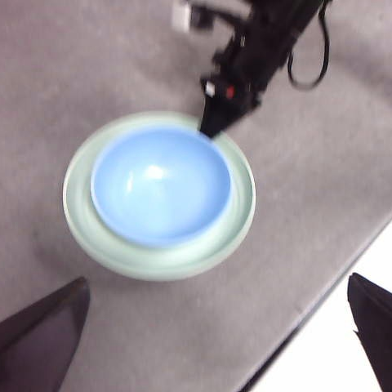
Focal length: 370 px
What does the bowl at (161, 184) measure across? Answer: The bowl at (161, 184): about 14.6 centimetres.
